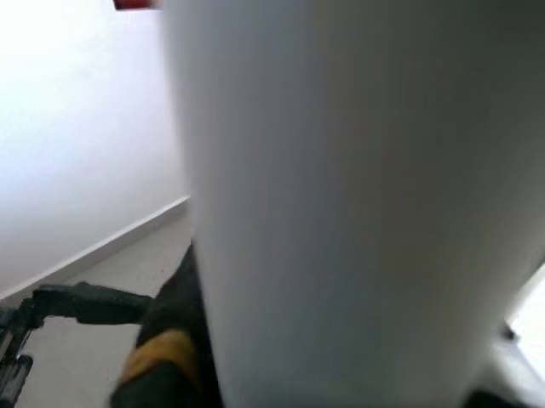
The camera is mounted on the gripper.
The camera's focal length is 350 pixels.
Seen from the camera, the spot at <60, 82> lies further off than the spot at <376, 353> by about 83 cm.
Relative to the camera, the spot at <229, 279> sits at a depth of 7 cm.
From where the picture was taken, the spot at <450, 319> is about 6 cm away.
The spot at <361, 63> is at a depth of 5 cm.
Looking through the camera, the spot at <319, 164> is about 5 cm away.
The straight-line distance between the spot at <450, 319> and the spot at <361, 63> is 5 cm.
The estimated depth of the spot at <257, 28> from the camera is 5 cm.
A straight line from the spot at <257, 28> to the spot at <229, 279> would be 4 cm long.
